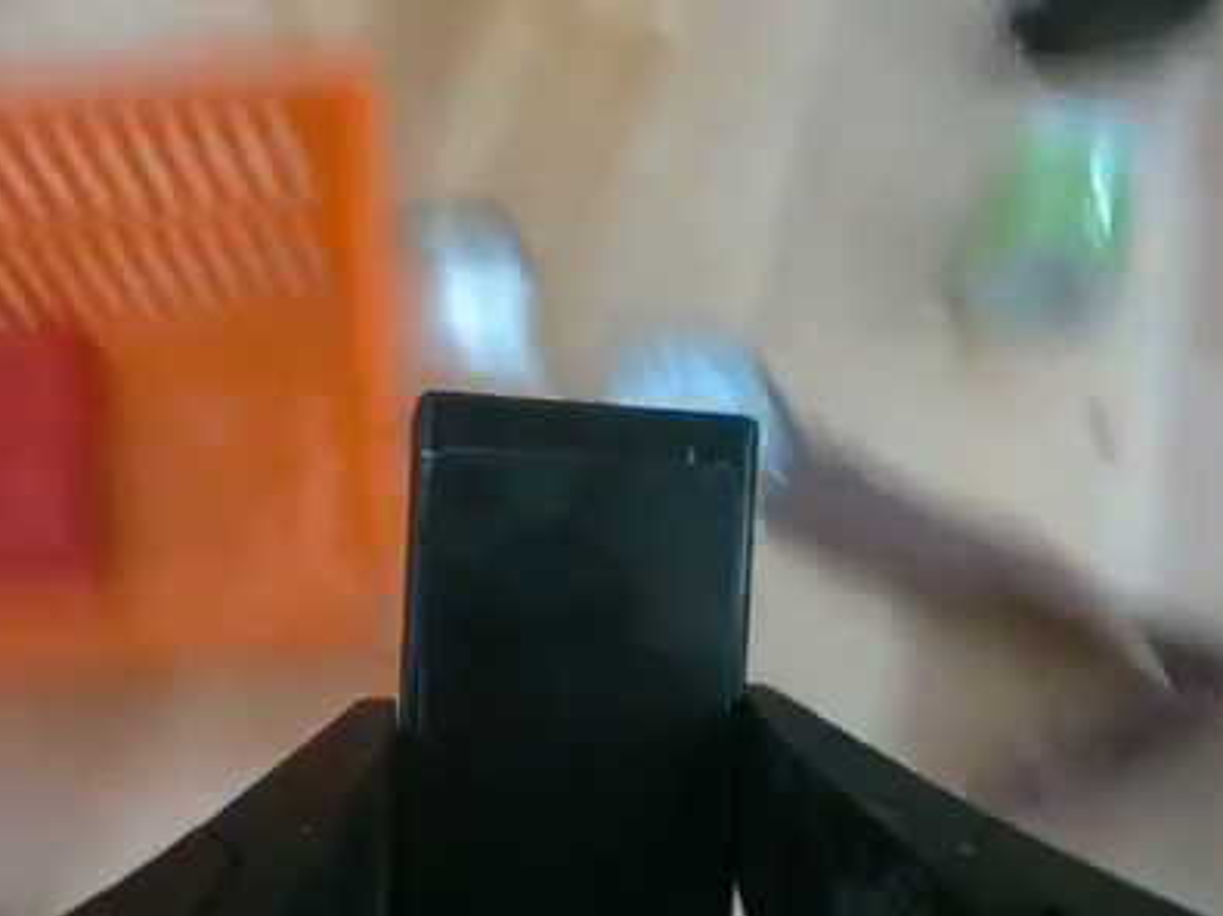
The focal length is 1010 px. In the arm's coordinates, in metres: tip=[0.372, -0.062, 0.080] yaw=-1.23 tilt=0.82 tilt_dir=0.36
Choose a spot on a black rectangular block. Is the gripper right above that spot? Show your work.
Black rectangular block: pixel (571, 713)
Where the gripper would land: (570, 742)
Offset right in the image ≈ -0.001 m
Offset up in the image ≈ -0.002 m
Image right, in the arm's axes = (cos(yaw), sin(yaw)) = (cos(-1.23), sin(-1.23)) = (0.334, -0.942)
Image up, in the arm's axes = (-sin(yaw), cos(yaw)) = (0.942, 0.334)
Move = offset right · image right + offset up · image up = -0.001 · (0.334, -0.942) + (-0.002) · (0.942, 0.334) = (-0.002, 0.000) m
Target = tip + move = (0.372, -0.062) + (-0.002, 0.000) = (0.370, -0.062) m
Length of the move = √((-0.002)² + 0.000²) = 0.002 m
Lined up (within 0.02 m)? 0.002 < 0.02, so yes
